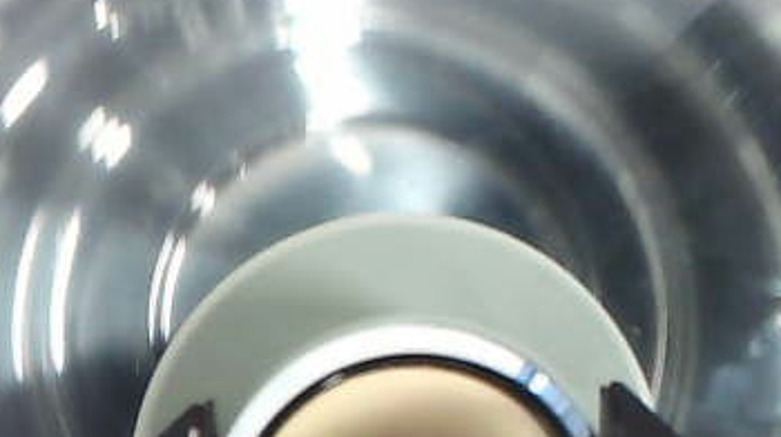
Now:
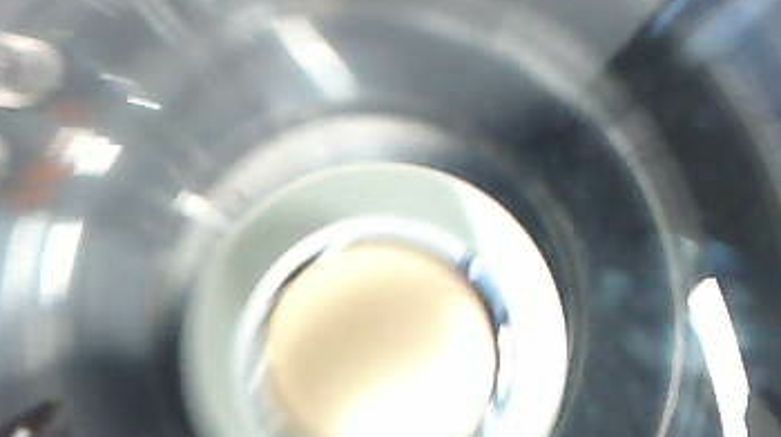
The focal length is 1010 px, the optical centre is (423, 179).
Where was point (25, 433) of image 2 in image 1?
on the gripper
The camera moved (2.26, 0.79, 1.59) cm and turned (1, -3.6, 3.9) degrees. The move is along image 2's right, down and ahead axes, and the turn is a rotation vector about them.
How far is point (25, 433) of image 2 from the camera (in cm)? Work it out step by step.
Match in image 1: it moves with the camera, so can't triangulate
Estimated depth ≈ 11.3 cm
